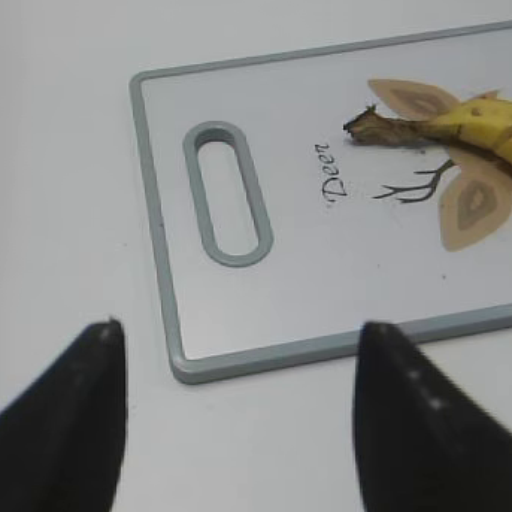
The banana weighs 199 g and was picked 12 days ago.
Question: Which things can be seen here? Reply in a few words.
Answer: Banana, cutting board, gripper fingers, pale surface

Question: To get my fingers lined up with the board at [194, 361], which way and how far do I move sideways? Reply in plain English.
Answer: I'd say 1.9 centimeters left.

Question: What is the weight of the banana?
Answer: The banana weighs 199 g.

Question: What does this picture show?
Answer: A banana, partly out of view, lies on a white cutting board with a grey rim and a printed deer design, on a pale surface with dark gripper fingers in front.

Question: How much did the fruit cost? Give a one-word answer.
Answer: Unknown

